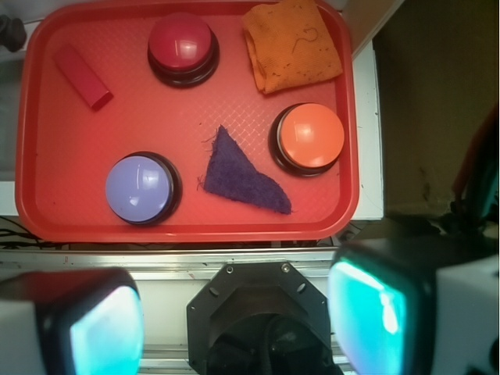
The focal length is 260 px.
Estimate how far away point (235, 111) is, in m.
0.308
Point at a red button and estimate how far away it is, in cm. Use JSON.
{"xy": [183, 47], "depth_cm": 27.3}
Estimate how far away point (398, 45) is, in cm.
30.6
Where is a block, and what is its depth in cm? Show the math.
Position in the image: (82, 76)
Opposite edges: (72, 85), (91, 69)
Span in pixels = sqrt((91 - 72)^2 + (85 - 69)^2) = 25 px
Actual span ≈ 3.0 cm
Distance = focal length * actual span / span in pixels = 260 * 3.0 / 25 = 31.2 cm
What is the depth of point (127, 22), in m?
0.313
